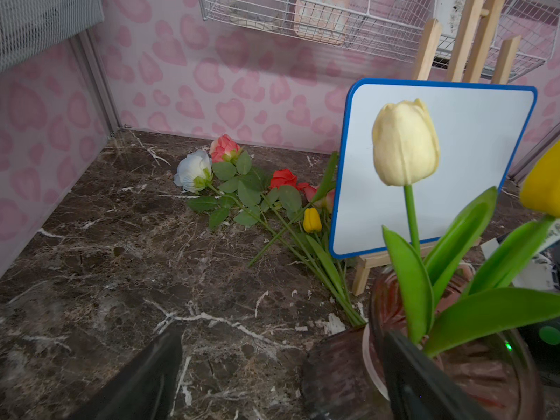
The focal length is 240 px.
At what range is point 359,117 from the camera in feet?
0.847

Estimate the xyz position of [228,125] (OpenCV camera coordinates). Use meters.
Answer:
(-0.138, -0.211, 0.628)

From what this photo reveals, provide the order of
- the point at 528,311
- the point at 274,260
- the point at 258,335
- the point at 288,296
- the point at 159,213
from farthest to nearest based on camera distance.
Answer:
1. the point at 159,213
2. the point at 274,260
3. the point at 288,296
4. the point at 258,335
5. the point at 528,311

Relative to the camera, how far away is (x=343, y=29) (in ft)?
1.224

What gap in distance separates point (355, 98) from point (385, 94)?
3.7 cm

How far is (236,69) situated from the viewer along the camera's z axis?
21.19 inches

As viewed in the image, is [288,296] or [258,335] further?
[288,296]

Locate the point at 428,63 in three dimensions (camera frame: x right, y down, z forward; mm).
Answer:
(166, -154, 262)

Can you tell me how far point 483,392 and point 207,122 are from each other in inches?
25.84

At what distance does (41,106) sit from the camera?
1.383ft

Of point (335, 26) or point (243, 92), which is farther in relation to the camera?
point (243, 92)

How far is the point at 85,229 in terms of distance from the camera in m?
0.389

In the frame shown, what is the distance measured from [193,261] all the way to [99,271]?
5.18 inches

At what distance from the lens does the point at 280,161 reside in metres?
0.593

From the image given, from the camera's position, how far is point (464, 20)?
263 mm

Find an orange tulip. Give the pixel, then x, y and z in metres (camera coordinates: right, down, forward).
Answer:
(313, 220), at (0.061, 0.019, 0.436)

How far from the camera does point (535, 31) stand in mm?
506

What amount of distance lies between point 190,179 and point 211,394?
0.317m
